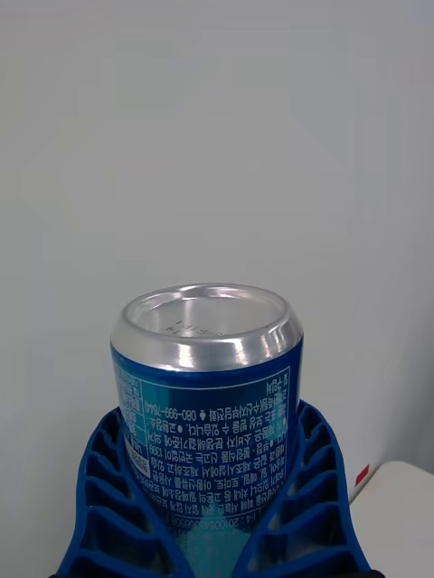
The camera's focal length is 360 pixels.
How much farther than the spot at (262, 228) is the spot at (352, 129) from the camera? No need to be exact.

43 millimeters

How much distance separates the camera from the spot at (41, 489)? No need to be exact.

207 millimeters

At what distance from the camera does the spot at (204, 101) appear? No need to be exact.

224 millimeters

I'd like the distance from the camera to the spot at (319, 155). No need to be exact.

304 millimeters

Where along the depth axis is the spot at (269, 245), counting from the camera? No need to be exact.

289 millimeters

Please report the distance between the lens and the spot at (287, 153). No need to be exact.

279 millimeters

